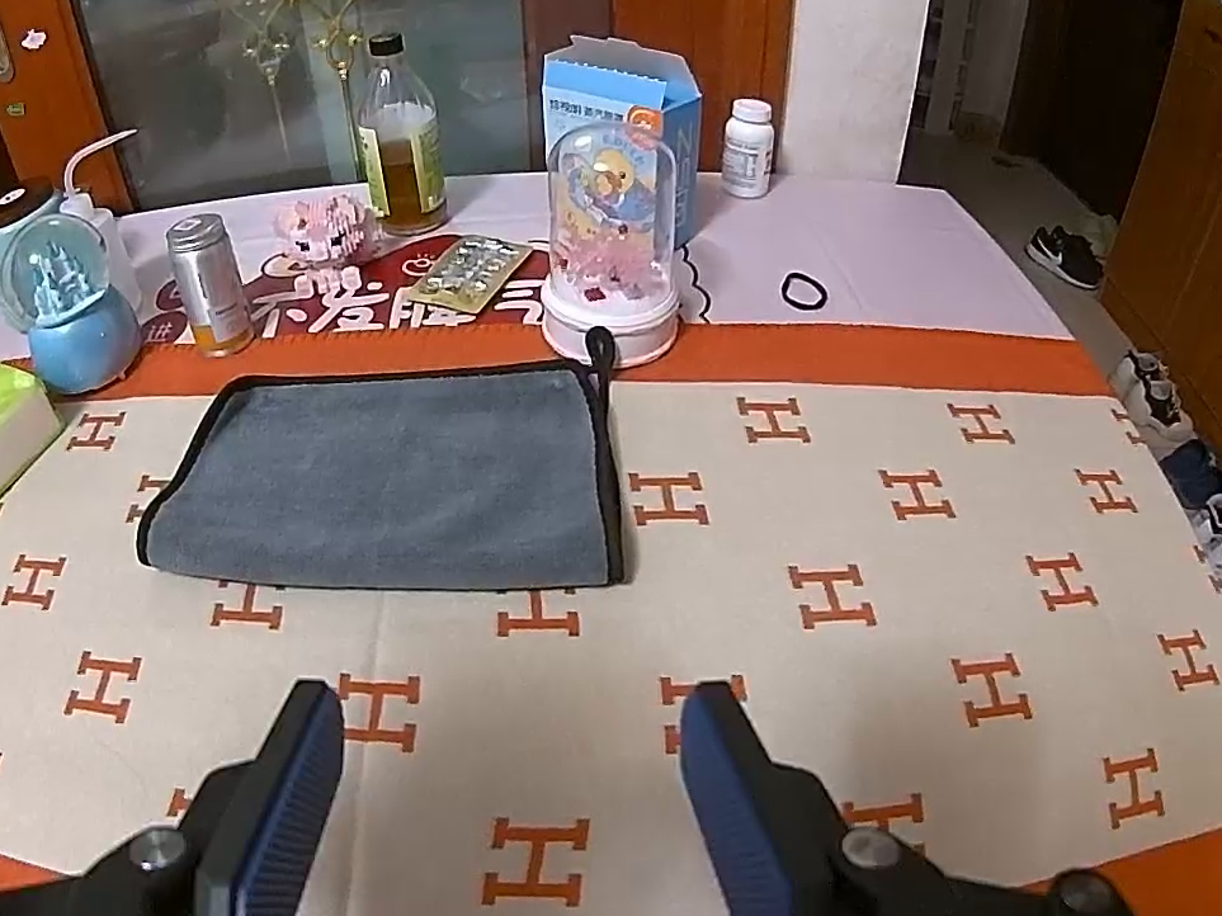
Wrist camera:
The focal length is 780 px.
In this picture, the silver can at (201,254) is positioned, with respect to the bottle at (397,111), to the left.
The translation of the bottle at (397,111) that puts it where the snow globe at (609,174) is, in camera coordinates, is 168 mm to the right, 138 mm down and 163 mm back.
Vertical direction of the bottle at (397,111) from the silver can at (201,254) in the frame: up
